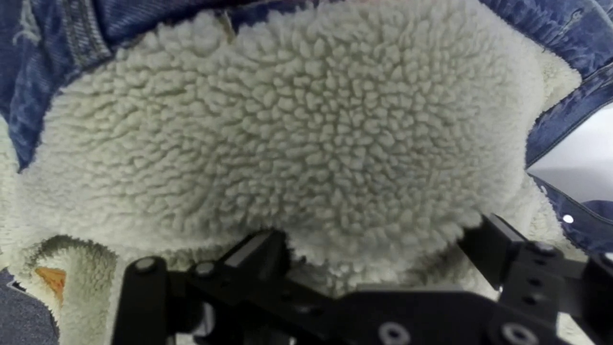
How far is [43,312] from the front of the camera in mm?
1429
